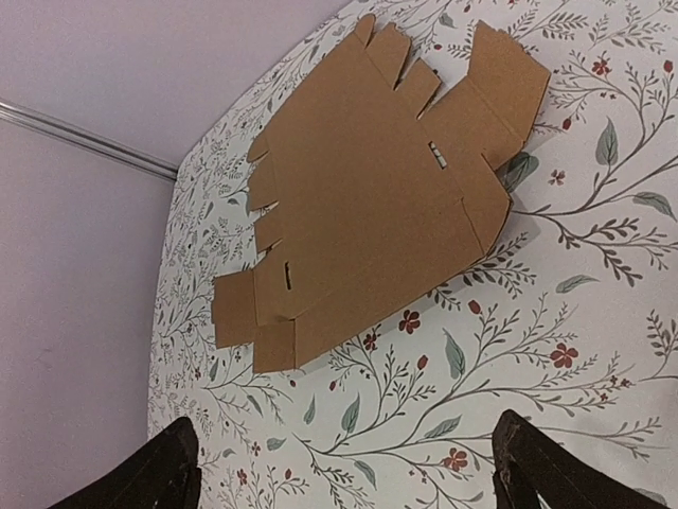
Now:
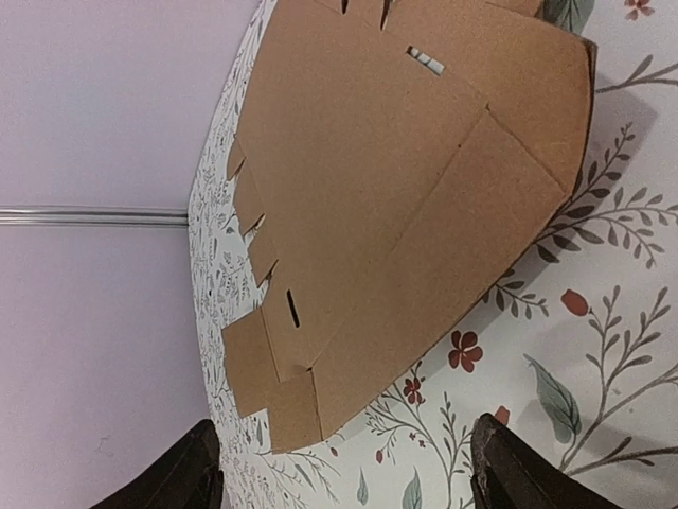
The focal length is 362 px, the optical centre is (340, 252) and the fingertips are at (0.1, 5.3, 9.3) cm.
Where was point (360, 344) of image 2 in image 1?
[343, 306]
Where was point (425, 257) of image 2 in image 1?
[400, 264]
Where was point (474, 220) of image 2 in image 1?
[436, 253]
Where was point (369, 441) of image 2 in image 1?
[326, 375]
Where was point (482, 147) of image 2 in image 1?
[451, 218]
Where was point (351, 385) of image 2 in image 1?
[327, 332]
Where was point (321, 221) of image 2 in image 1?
[332, 223]
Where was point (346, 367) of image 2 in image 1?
[326, 321]
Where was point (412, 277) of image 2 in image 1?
[389, 273]
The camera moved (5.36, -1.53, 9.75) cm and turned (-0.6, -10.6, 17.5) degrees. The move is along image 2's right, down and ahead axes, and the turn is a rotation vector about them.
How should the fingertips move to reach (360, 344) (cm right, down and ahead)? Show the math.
Same point in image 1: (343, 306)
Lens distortion: small
With the camera's turn undone = (343, 306) rotated by (0.6, 10.6, -17.5) degrees = (426, 290)
Disparity in x = 426 − 360 = 66 px
Pixels from centre = 426 − 340 = 86 px
Depth = (focal length × move right − pixels from centre × move ahead) ÷ disparity = (362 × 5.36 − 86 × 9.75) ÷ 66 = (1940.32 − 838.5) ÷ 66 = 1101.82 ÷ 66 = 16.7 cm
Right of the camera = (x − centre x) × depth ÷ focal length = (360 − 340) × 16.7 ÷ 362 = 0.9 cm
Down from the camera = (y − centre y) × depth ÷ focal length = (344 − 252) × 16.7 ÷ 362 = 4.2 cm
From the fingertips = (right, down, depth) − fingertips = (0.9, 4.2, 16.7) − (0.1, 5.3, 9.3) = (0.8, -1.1, 7.4) cm
Between the fingers? no
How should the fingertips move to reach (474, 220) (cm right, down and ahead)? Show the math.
Same point in image 1: (436, 253)
Lens distortion: too large to triangulate
Depth by eye ≈ 11.1 cm
Right of the camera ≈ 4.3 cm
Down from the camera ≈ -1.0 cm
From the fingertips = (right, down, depth) − fingertips = (4.3, -1.0, 11.1) − (0.1, 5.3, 9.3) = (4.2, -6.3, 1.8) cm
Between the fingers? no
